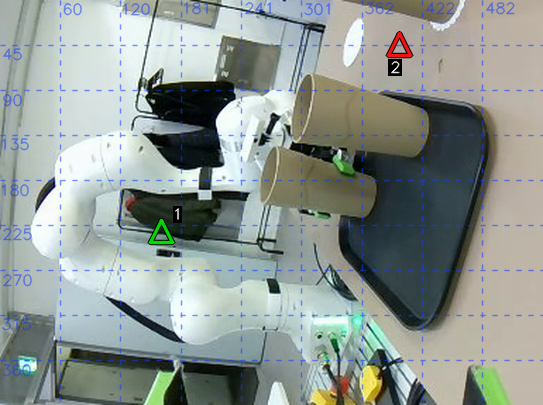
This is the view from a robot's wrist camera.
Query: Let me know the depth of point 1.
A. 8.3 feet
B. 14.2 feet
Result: B
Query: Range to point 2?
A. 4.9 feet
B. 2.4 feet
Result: B
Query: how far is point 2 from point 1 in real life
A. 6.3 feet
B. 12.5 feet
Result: B
